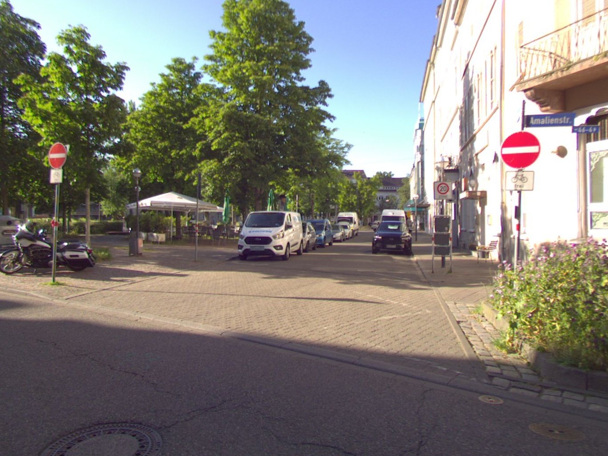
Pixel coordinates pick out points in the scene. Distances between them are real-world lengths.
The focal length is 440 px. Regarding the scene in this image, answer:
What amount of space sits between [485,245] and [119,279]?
1417cm

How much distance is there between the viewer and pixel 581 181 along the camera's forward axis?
35.7ft

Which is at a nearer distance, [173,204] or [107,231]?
[173,204]

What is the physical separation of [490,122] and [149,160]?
19.5 meters

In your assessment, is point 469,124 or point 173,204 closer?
point 469,124

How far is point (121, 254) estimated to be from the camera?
1681 cm

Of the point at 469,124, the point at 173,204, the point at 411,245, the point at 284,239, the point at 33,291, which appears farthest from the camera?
the point at 173,204

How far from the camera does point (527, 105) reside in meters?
12.6

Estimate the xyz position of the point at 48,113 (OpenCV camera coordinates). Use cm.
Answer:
(-785, -341, 1320)

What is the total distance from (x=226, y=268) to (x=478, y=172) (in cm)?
1313

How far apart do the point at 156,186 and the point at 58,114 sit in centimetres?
3117

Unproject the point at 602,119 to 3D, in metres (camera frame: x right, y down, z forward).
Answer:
(4.36, -1.55, 6.63)

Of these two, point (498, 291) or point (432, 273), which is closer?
point (498, 291)

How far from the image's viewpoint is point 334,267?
14000 mm

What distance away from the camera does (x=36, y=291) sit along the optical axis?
8812 millimetres

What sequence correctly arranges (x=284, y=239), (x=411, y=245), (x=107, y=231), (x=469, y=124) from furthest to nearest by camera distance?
(x=107, y=231), (x=469, y=124), (x=411, y=245), (x=284, y=239)

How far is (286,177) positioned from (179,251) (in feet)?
38.5

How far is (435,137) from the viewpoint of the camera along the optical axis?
4326 centimetres

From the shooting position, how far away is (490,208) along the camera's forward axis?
1803 cm

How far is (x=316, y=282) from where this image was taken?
1061 centimetres

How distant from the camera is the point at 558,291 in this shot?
17.6 feet

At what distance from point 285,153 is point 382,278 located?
1518 cm

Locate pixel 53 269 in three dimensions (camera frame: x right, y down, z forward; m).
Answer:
(-6.91, 1.13, 12.01)
